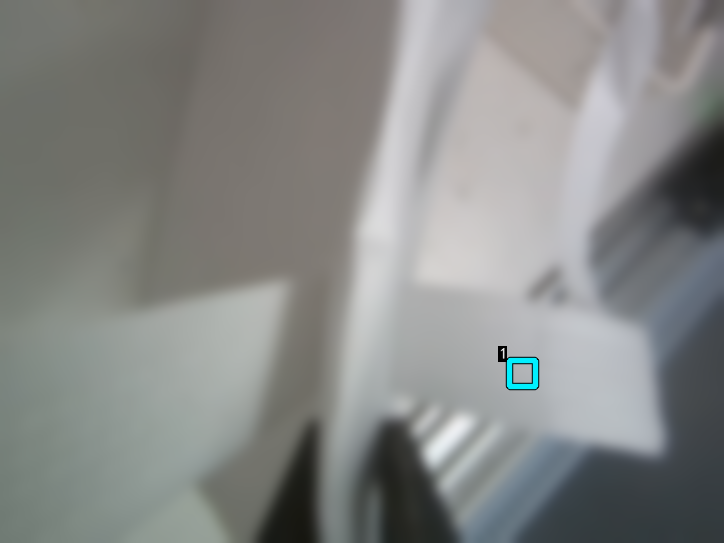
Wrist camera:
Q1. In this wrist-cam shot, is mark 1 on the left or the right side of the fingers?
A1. right

